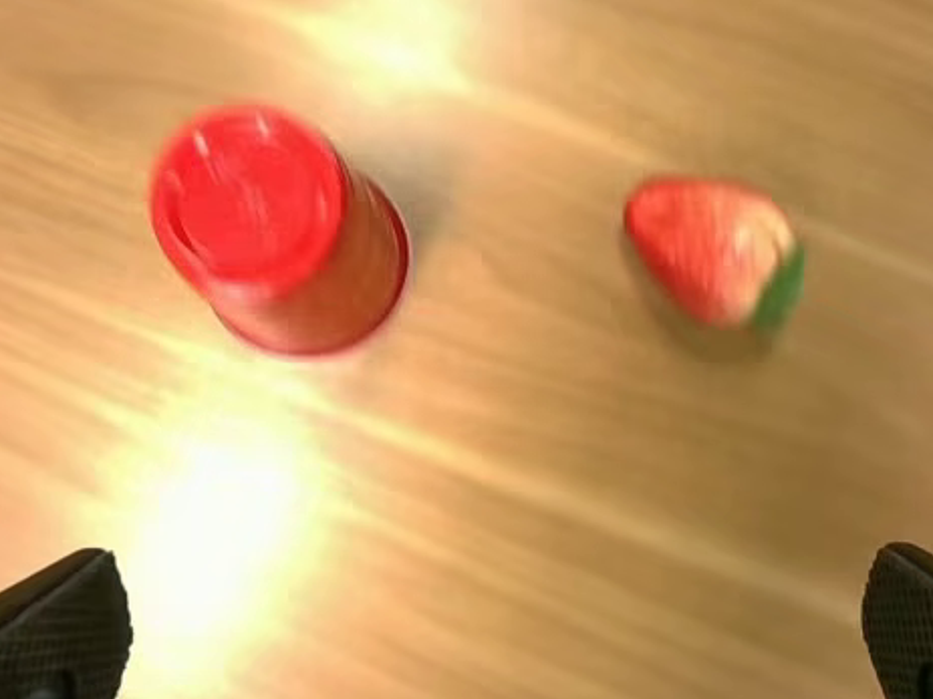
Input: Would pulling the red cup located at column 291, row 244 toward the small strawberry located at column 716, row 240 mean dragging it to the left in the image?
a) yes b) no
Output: b) no
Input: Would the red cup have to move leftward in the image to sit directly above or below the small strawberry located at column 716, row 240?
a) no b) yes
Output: a) no
